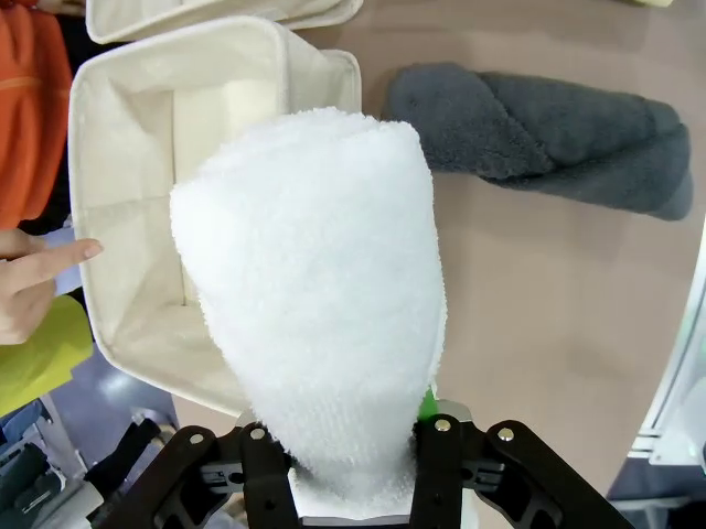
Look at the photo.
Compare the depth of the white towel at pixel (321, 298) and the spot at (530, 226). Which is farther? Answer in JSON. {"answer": "spot at (530, 226)"}
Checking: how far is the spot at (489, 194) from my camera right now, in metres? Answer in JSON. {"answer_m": 0.312}
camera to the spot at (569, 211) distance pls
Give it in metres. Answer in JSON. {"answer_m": 0.294}
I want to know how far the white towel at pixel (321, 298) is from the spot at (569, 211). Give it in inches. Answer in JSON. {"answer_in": 11.2}
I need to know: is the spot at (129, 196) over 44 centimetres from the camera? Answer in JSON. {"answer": false}
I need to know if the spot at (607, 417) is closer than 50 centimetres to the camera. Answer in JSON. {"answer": true}
